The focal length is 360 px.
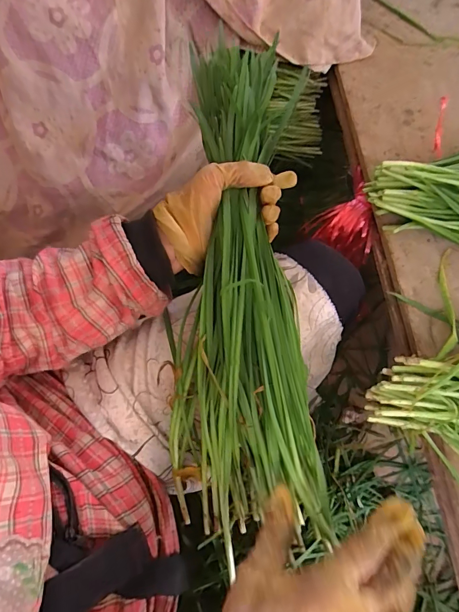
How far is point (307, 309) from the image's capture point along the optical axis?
35.9 centimetres

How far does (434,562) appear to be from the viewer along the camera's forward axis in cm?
61.5

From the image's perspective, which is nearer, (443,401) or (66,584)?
(66,584)

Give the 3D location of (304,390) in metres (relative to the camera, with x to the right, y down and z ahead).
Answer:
(0.063, 0.072, 0.309)

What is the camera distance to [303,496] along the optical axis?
0.27m

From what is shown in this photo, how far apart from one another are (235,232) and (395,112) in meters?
0.36

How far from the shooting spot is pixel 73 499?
28.6cm

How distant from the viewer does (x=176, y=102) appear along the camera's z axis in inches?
21.61

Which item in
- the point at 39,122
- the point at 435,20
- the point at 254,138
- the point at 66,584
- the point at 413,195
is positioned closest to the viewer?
the point at 66,584

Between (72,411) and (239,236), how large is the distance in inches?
8.85

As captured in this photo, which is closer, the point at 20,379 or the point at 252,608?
the point at 252,608

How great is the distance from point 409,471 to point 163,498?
520mm

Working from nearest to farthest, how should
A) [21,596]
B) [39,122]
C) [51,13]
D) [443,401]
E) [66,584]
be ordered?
[21,596], [66,584], [443,401], [51,13], [39,122]

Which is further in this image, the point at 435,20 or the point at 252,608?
the point at 435,20

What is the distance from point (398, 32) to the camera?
0.60m

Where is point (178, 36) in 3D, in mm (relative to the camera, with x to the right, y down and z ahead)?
(-72, -378, 510)

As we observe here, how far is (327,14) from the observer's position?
19.57 inches

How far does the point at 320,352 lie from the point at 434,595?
53.3 cm

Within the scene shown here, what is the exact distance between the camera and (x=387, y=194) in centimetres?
39.6

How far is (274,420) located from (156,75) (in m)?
0.49

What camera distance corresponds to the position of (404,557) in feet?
0.77

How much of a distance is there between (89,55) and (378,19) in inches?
18.43

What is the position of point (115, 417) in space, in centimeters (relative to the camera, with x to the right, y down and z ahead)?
(-10.5, 10.3, 33.5)
